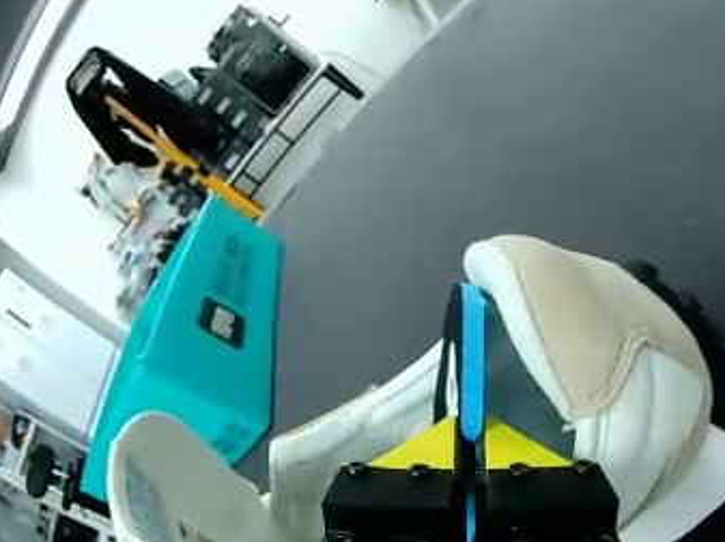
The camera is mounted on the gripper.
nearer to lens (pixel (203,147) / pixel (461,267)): pixel (461,267)
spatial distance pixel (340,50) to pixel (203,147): 1.090m
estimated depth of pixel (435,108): 0.531m
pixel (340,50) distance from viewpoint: 2.727m
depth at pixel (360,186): 0.581m
